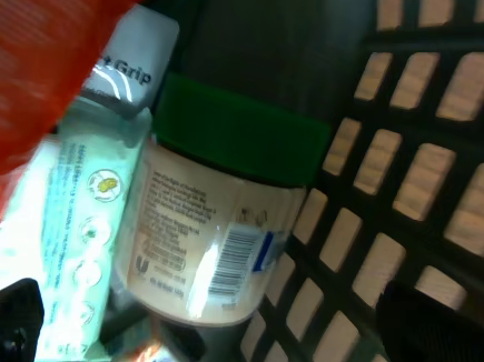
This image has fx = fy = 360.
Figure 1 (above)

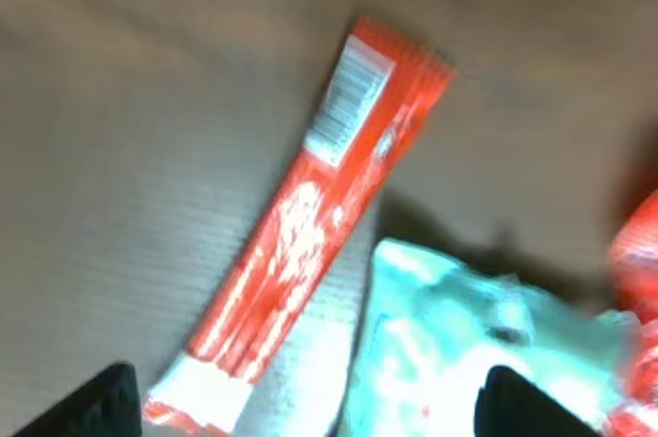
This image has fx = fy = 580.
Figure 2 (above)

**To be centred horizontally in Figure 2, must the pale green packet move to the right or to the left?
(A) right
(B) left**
B

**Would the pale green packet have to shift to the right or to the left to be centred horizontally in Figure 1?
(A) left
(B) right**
B

